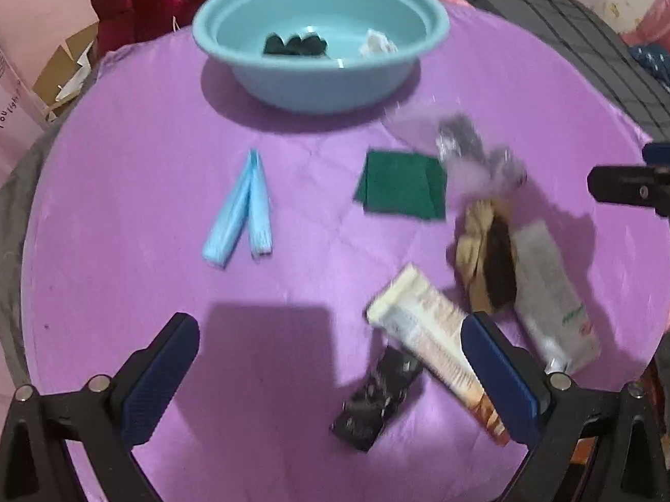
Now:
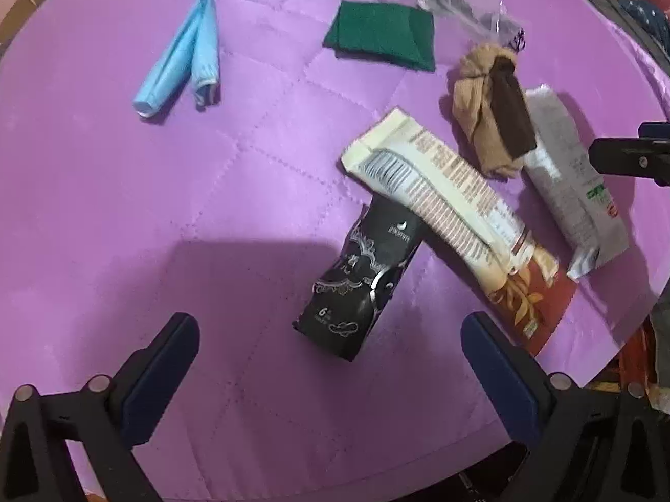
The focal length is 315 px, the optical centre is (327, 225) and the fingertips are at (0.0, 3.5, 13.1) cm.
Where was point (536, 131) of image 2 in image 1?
[522, 276]
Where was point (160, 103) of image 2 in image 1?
[225, 257]
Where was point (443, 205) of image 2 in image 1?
[438, 349]
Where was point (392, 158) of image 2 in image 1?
[404, 313]
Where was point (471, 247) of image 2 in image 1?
[455, 378]
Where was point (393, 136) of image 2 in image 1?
[406, 294]
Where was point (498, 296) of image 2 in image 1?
[475, 408]
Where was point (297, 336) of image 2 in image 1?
[330, 435]
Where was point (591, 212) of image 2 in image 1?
[563, 335]
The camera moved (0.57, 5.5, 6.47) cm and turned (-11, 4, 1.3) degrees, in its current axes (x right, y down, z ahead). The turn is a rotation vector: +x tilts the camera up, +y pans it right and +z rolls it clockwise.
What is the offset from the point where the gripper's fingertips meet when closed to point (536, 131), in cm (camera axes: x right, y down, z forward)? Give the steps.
Match in image 1: (522, 276)
Lens distortion: too large to triangulate
Estimated depth ≈ 17.1 cm
Right of the camera ≈ 14.1 cm
Down from the camera ≈ -6.3 cm
Offset = (right, down, depth) - fingertips = (14.1, -6.3, 17.1) - (0.0, 3.5, 13.1) = (14.1, -9.8, 4.0) cm
If I closed now, would that point be between the fingertips? no
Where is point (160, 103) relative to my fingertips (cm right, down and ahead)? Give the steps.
Match in image 1: (225, 257)
Lens distortion: too large to triangulate
Estimated depth ≈ 15.8 cm
Right of the camera ≈ -9.9 cm
Down from the camera ≈ -7.2 cm
Offset = (right, down, depth) - fingertips = (-9.9, -7.2, 15.8) - (0.0, 3.5, 13.1) = (-9.9, -10.7, 2.7) cm
If I closed now, would that point be between the fingertips? no
